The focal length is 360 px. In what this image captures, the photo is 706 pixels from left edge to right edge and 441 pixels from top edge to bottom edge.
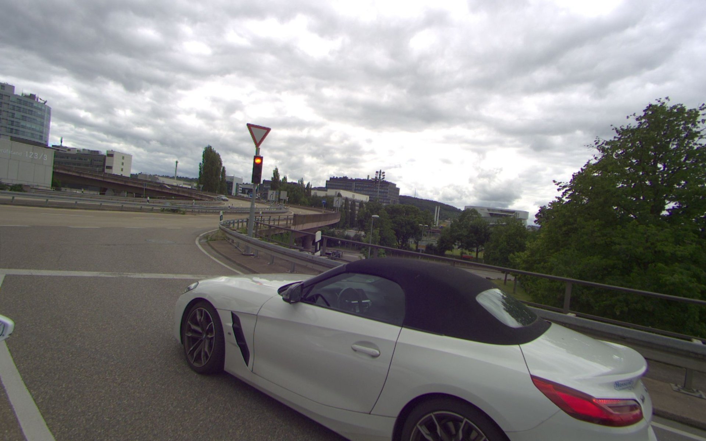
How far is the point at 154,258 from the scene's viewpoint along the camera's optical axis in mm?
9766

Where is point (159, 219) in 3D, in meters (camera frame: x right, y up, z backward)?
(-14.28, 0.74, -26.48)

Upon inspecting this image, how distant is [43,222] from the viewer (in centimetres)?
1504

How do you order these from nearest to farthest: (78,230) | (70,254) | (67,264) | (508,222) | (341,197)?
(67,264) < (70,254) < (78,230) < (508,222) < (341,197)

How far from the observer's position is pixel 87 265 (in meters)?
7.62

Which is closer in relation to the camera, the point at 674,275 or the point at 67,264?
the point at 67,264

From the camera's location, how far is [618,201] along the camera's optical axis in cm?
1362

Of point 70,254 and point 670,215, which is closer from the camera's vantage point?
point 70,254

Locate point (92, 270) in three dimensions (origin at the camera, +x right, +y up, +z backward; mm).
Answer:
(-5213, -772, -7215)

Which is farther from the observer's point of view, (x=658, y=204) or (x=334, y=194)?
(x=334, y=194)

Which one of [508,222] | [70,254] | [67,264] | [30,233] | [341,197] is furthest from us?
[341,197]

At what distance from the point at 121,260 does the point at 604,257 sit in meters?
16.9

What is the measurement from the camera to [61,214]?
20726 mm

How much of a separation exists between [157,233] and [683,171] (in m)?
23.8

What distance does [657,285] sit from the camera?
1203 cm

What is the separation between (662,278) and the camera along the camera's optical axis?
1151cm

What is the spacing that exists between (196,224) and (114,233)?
1255 centimetres

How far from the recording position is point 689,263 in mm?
12589

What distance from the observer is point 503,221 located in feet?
200

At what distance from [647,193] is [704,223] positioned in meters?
2.40

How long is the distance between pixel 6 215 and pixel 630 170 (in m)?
27.5

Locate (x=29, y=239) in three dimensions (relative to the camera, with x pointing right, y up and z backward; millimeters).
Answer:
(-8999, -250, -10049)

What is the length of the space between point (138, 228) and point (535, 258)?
22576mm
